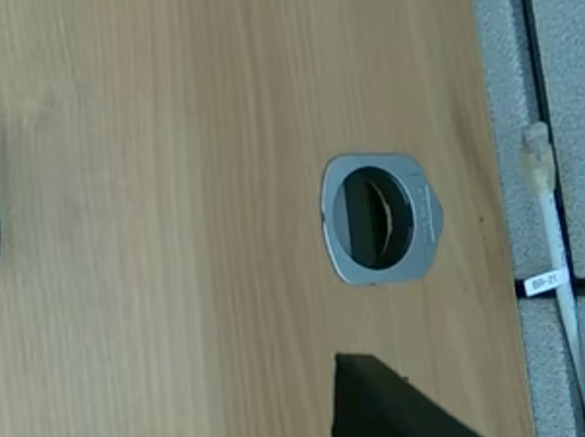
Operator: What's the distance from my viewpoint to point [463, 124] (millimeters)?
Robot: approximately 465 millimeters
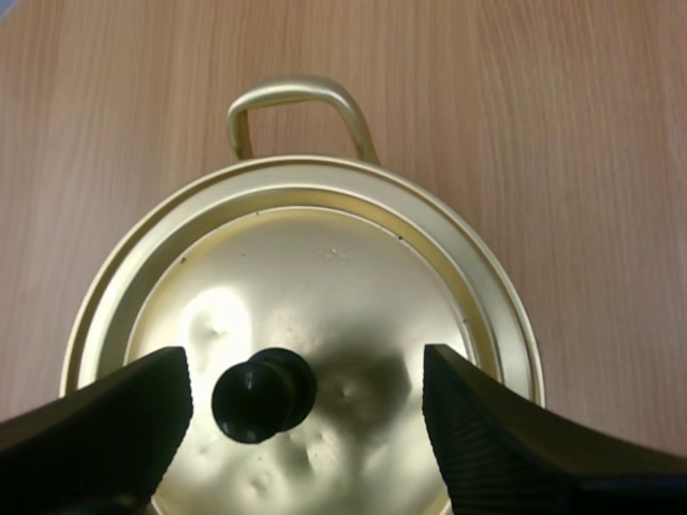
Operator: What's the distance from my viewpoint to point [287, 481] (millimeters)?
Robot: approximately 139 millimeters
